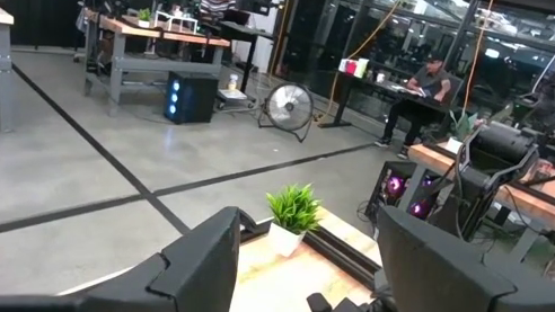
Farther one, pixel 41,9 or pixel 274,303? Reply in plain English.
Of pixel 41,9 and pixel 274,303, the camera is farther from pixel 41,9.

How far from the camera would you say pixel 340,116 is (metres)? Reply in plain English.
Pixel 340,116 sits 5.70 meters from the camera.

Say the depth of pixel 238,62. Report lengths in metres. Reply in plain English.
Along the camera's viewing axis, pixel 238,62 is 5.71 meters out.

